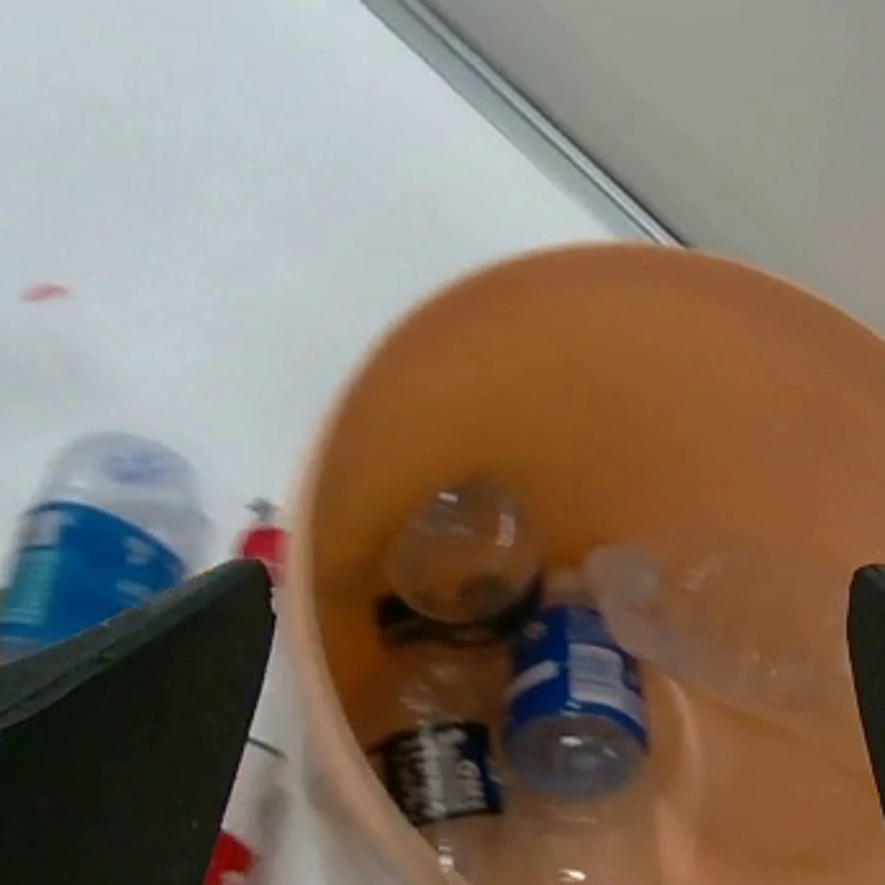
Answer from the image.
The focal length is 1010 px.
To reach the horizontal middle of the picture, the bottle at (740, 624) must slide left.
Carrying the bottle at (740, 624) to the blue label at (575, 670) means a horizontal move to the left in the frame.
